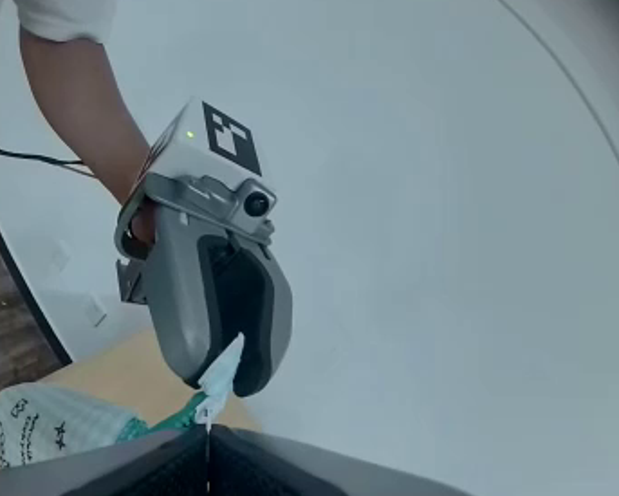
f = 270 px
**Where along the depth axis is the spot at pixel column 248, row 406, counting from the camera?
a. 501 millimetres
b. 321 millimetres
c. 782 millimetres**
c

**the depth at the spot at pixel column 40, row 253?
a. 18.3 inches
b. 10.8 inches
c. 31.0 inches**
c

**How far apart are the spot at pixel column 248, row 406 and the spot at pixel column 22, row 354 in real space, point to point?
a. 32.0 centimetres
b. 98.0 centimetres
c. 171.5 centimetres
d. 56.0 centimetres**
b

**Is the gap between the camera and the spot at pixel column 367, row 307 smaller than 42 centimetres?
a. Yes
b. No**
b

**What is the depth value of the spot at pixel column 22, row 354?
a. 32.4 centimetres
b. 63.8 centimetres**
b

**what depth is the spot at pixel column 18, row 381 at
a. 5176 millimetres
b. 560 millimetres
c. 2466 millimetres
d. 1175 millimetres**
b

